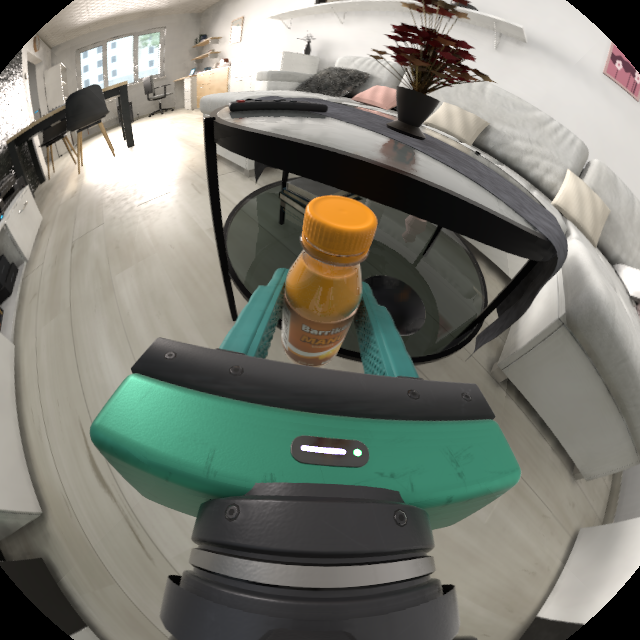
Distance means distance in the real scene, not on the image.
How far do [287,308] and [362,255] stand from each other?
6.8cm

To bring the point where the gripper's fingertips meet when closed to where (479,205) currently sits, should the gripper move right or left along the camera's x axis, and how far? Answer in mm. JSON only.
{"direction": "right", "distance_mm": 136}

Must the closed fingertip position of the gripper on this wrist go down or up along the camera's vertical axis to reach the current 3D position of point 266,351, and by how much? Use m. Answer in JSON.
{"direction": "down", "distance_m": 0.045}

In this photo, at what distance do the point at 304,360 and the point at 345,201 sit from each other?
5.32 inches

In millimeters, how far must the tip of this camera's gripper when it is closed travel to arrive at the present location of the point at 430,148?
295

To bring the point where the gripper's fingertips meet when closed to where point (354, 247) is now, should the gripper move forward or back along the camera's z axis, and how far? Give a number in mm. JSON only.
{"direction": "back", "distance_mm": 86}

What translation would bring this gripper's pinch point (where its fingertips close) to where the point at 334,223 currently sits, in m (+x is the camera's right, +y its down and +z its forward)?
(0.006, -0.020, -0.093)

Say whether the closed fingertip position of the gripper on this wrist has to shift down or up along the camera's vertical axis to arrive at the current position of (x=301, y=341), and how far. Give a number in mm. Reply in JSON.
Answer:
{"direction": "down", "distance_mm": 44}

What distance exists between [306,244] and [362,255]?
1.24 inches

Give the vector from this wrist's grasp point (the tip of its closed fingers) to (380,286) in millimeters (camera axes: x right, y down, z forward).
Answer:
(118, -39, 261)

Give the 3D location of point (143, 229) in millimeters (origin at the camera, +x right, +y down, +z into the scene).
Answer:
(-721, -370, 763)

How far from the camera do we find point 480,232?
17.7 cm

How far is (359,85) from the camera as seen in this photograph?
1.195 m

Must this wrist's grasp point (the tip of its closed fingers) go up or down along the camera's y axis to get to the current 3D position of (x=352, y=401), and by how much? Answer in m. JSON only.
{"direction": "down", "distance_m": 0.052}

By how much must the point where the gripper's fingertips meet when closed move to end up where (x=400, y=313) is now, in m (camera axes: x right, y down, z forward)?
(0.156, 0.015, 0.251)

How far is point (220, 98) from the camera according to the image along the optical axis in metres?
0.816

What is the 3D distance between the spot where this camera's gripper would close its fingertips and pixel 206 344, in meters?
0.452

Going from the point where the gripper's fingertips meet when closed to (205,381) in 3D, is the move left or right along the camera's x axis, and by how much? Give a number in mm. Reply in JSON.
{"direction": "left", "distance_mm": 35}

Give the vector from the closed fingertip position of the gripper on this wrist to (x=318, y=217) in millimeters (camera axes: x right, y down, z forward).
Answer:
(-2, -23, -92)

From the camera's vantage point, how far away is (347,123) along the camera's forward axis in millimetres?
277
